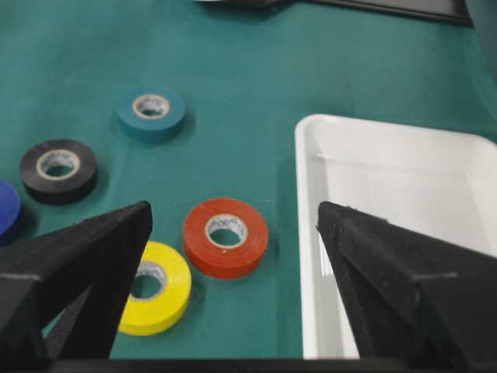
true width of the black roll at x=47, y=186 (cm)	6.4
